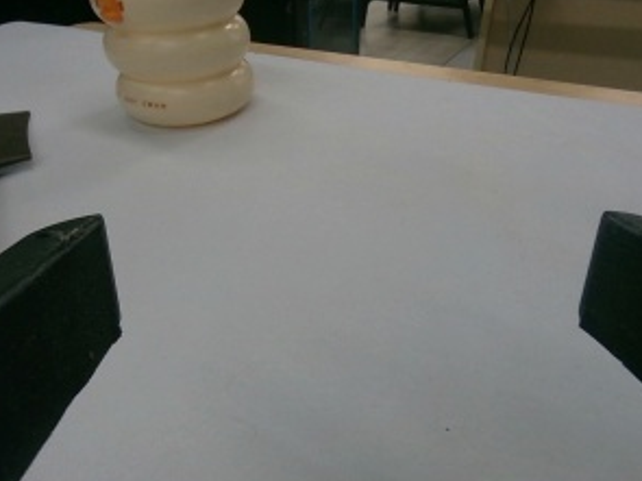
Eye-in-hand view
In camera coordinates, the spot at pixel (408, 262) has a depth of 21 cm.
From the lens, the spot at pixel (621, 229) is about 8 cm away.
As the crow flies, the spot at pixel (621, 229) to the spot at pixel (593, 440) is 9 cm.
The real-world distance between the spot at pixel (408, 262) and the spot at pixel (501, 210) is approximately 7 cm.
distance from the spot at pixel (57, 129) to the spot at pixel (236, 190) is roughly 17 cm
When the spot at pixel (338, 270) and the spot at pixel (236, 190) are compared by camera distance, the farther is the spot at pixel (236, 190).
As for the spot at pixel (501, 210) and the spot at pixel (593, 440), the farther away is the spot at pixel (501, 210).
The camera is separated from the spot at pixel (57, 129) by 35 cm.
